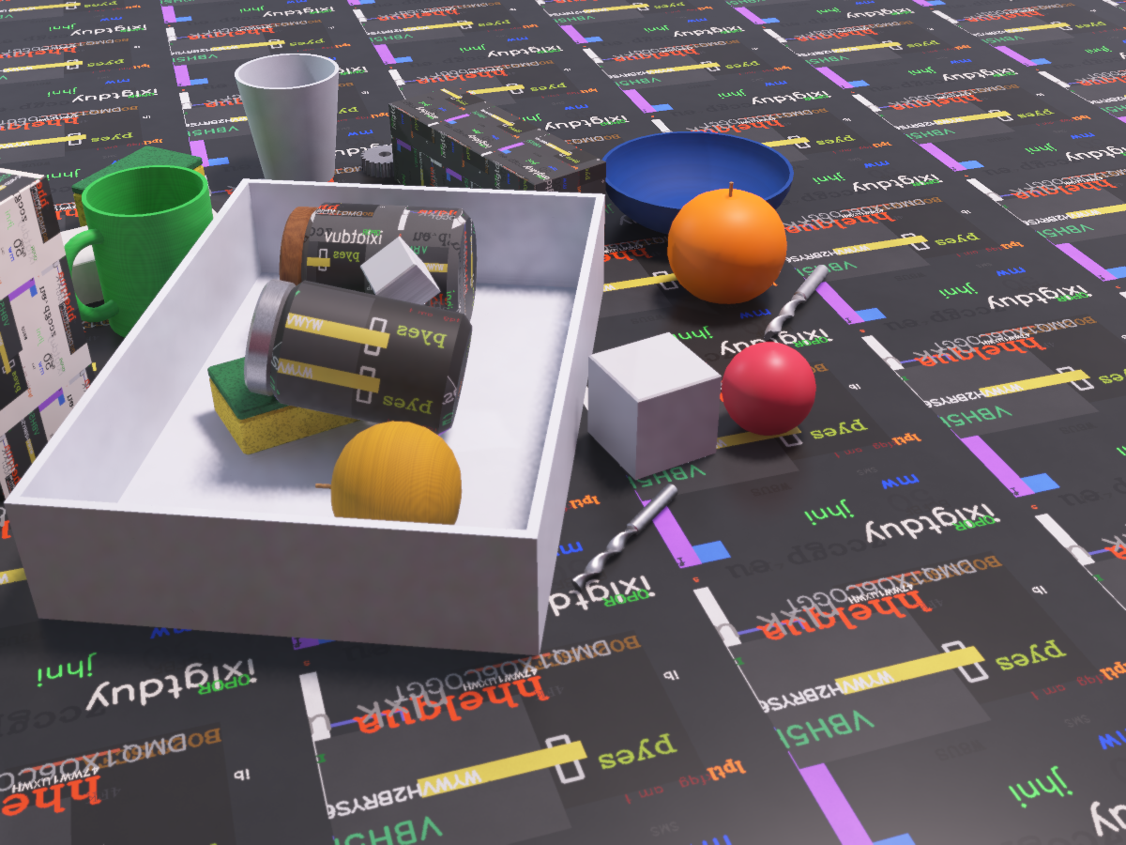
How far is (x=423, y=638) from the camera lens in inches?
26.32

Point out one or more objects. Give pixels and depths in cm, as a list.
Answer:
- bowl (690,173): 111.3 cm

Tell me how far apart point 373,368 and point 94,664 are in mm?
213

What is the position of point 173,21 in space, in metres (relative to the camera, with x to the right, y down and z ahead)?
(-0.434, -0.447, 1.492)

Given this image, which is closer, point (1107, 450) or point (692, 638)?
point (692, 638)

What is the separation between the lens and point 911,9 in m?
1.515

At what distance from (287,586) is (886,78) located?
91.9cm

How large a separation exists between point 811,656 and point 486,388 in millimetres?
297

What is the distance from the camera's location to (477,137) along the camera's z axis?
3.400 feet

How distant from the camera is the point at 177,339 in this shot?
33.09 inches

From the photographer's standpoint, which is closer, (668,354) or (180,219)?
(668,354)

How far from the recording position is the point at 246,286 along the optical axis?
963 millimetres

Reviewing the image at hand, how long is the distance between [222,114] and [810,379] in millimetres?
711

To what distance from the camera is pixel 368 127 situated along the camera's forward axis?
1235 millimetres

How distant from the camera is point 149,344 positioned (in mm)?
797

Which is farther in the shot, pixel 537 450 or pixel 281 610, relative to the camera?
pixel 537 450

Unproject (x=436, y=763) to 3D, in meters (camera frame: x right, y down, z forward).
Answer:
(-0.057, 0.155, 0.609)

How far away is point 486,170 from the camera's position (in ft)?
3.316
